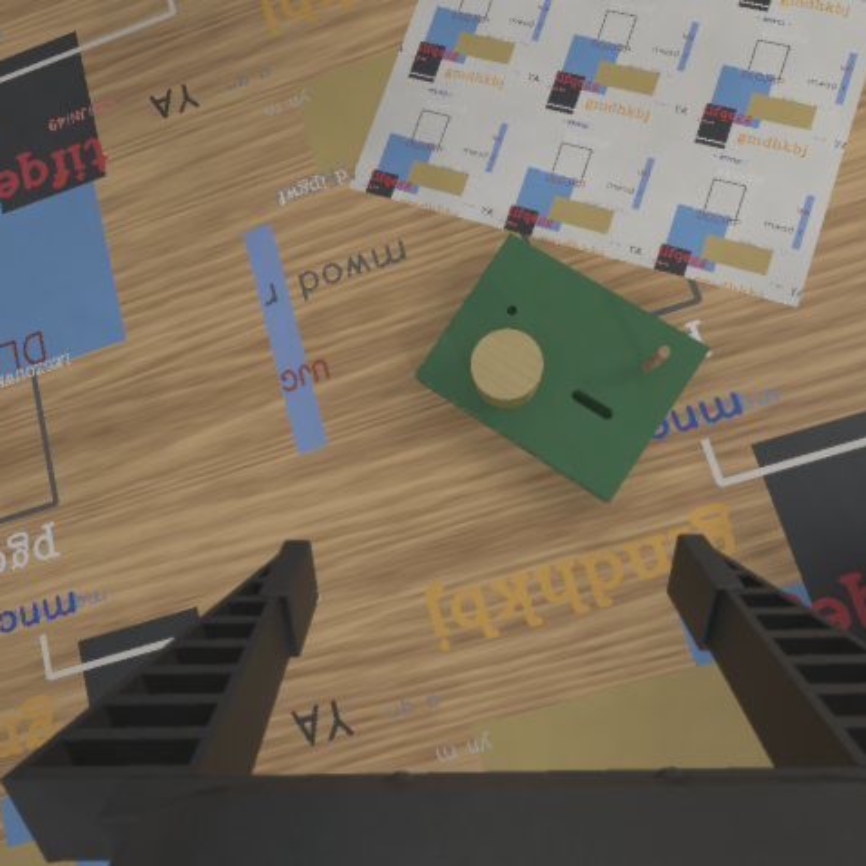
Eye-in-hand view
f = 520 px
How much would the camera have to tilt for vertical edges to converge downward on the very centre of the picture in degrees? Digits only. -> 11
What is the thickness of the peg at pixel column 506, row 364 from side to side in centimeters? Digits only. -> 2.8
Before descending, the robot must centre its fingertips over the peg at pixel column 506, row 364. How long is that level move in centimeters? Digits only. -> 6.8
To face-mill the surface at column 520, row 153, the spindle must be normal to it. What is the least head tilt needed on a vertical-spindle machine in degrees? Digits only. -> 0
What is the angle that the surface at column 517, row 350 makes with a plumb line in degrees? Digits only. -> 90
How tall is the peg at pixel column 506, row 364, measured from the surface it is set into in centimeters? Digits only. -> 1.9
